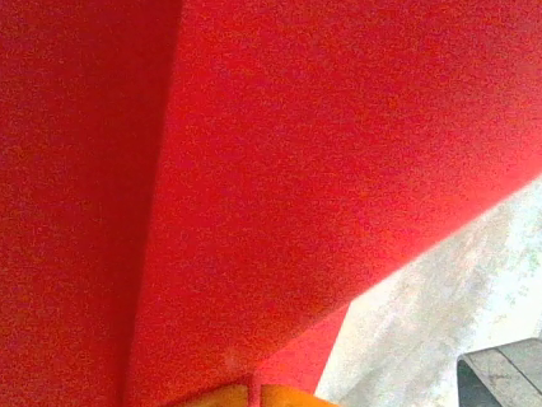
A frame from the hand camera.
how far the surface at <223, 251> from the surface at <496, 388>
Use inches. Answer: That's roughly 3.4 inches.
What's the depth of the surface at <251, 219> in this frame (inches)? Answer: I'd estimate 2.9 inches.
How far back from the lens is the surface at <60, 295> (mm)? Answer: About 55 millimeters from the camera.
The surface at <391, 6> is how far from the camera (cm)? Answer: It's roughly 7.9 centimeters from the lens.
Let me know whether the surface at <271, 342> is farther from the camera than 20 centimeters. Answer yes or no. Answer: no
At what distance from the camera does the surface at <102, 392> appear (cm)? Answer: Estimated at 6.5 centimeters.
